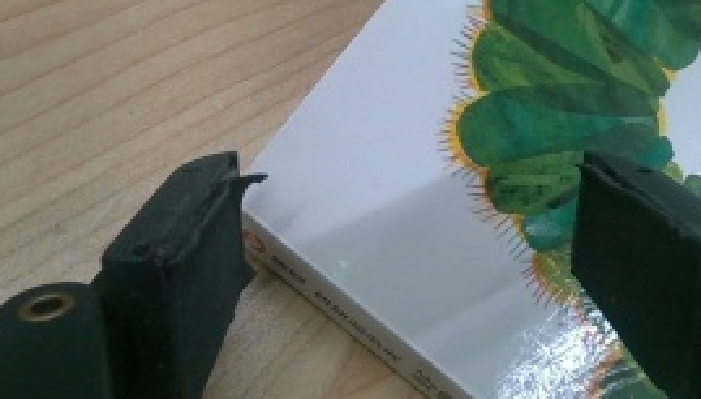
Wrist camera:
how much deeper in the frame is the surface at (311, 194) than the surface at (194, 241) Answer: 0.9 in
Depth estimate for the surface at (16, 241), please. Answer: 4.7 in
Tell me the distance between the camera and the surface at (480, 58). Answer: 4.2 in
So how far away from us is the surface at (209, 262) in this picture? Answer: 3.0 in
For this photo, is the surface at (694, 238) or the surface at (384, 71) closer to the camera? Answer: the surface at (694, 238)
How far is the surface at (694, 238) to the surface at (480, 58)? Answer: 2.1 in
